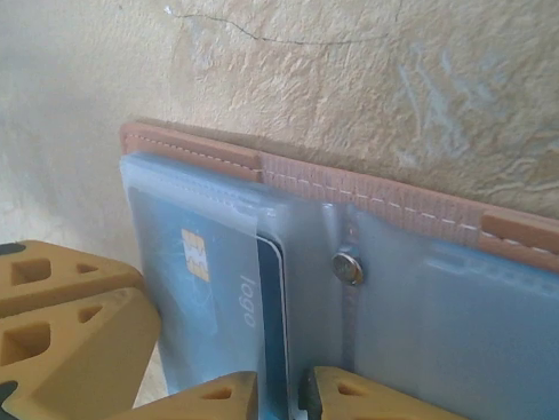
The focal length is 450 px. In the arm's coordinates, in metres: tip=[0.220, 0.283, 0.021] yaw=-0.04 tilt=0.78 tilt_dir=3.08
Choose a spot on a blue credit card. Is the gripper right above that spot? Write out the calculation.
Blue credit card: pixel (213, 275)
Spot straight below the gripper: (286, 388)
Gap right in the picture ≈ -0.022 m
Gap up in the picture ≈ 0.018 m
Picture right, in the arm's axes = (cos(yaw), sin(yaw)) = (cos(-0.04), sin(-0.04)) = (0.999, -0.040)
Picture up, in the arm's axes = (-sin(yaw), cos(yaw)) = (0.040, 0.999)
Move = gap right · picture right + gap up · picture up = -0.022 · (0.999, -0.040) + 0.018 · (0.040, 0.999) = (-0.021, 0.019) m
New position = tip + move = (0.220, 0.283) + (-0.021, 0.019) = (0.199, 0.302) m
Length of the move = √((-0.021)² + 0.019²) = 0.028 m
Lined up (within 0.02 m)? 0.028 ≥ 0.02, so no
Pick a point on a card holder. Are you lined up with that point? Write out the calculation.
Card holder: pixel (535, 354)
Spot straight below the gripper: (286, 388)
Gap right in the picture ≈ 0.041 m
Gap up in the picture ≈ 0.031 m
Picture right, in the arm's axes = (cos(yaw), sin(yaw)) = (cos(-0.04), sin(-0.04)) = (0.999, -0.040)
Picture up, in the arm's axes = (-sin(yaw), cos(yaw)) = (0.040, 0.999)
Move = gap right · picture right + gap up · picture up = 0.041 · (0.999, -0.040) + 0.031 · (0.040, 0.999) = (0.042, 0.029) m
New position = tip + move = (0.220, 0.283) + (0.042, 0.029) = (0.262, 0.312) m
Length of the move = √(0.042² + 0.029²) = 0.051 m
Lined up (within 0.02 m)? 0.051 ≥ 0.02, so no
